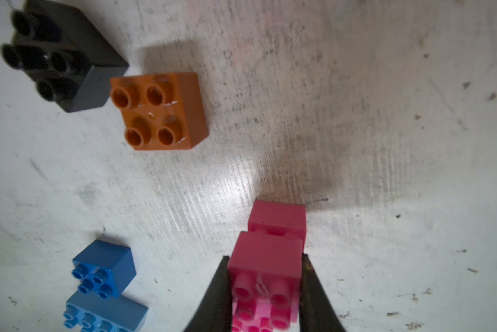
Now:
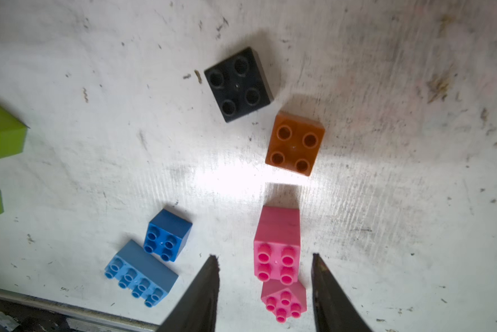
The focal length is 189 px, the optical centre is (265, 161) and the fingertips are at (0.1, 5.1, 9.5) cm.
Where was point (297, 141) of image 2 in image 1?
[144, 103]
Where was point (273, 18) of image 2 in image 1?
out of view
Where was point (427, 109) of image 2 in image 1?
out of view
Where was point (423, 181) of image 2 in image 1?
[368, 104]
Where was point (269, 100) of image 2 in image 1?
[91, 60]
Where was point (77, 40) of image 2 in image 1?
out of view
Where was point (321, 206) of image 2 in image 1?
[251, 185]
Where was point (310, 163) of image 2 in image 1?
[174, 129]
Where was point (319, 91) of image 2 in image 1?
[173, 28]
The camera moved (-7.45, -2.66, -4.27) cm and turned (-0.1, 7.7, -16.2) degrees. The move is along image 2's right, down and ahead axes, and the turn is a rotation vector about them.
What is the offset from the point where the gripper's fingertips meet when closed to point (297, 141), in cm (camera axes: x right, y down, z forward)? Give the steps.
Same point in image 1: (144, 103)
Lens distortion: small
Corrected for the turn = (144, 103) rotated by (0.1, -7.7, 16.2) degrees = (129, 59)
Shift in x = 129 − 297 = -168 px
Pixels from centre = 129 − 265 = -136 px
Depth = (focal length × move right − pixels from centre × move ahead) ÷ shift = (189 × (-7.45) − (-136) × (-4.27)) ÷ (-168) = (-1408.05 − 580.72) ÷ (-168) = -1988.77 ÷ (-168) = 11.8 cm
Right of the camera = (x − centre x) × depth ÷ focal length = (297 − 265) × 11.8 ÷ 189 = 2.0 cm
Down from the camera = (y − centre y) × depth ÷ focal length = (141 − 161) × 11.8 ÷ 189 = -1.2 cm
Offset = (right, down, depth) − fingertips = (2.0, -1.2, 11.8) − (0.1, 5.1, 9.5) = (1.9, -6.3, 2.3) cm
Between the fingers? no
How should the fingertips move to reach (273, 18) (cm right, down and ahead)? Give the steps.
Same point in image 1: out of view, so can't triangulate
Depth by eye ≈ 11.7 cm
Right of the camera ≈ 0.5 cm
Down from the camera ≈ -8.2 cm
Offset = (right, down, depth) − fingertips = (0.5, -8.2, 11.7) − (0.1, 5.1, 9.5) = (0.4, -13.3, 2.2) cm
Between the fingers? no
